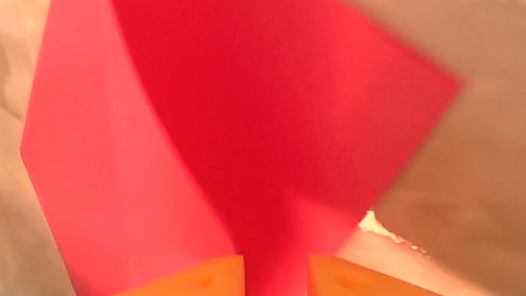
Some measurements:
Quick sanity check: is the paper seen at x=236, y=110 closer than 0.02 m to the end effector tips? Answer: nope
